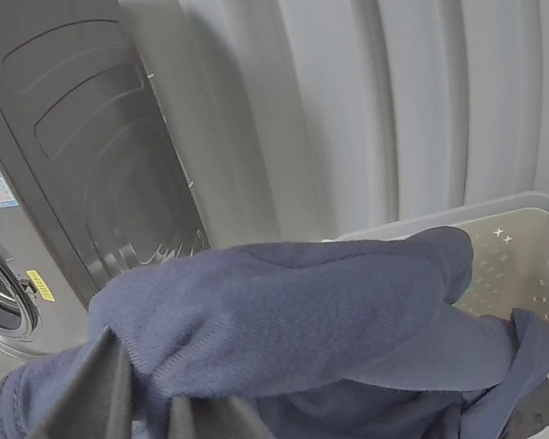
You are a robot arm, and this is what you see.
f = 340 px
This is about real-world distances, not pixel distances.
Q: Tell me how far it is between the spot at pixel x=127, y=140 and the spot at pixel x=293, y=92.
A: 44.0 cm
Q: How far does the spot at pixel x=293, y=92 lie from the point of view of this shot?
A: 77.5 cm
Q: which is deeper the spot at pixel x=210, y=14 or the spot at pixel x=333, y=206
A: the spot at pixel x=333, y=206
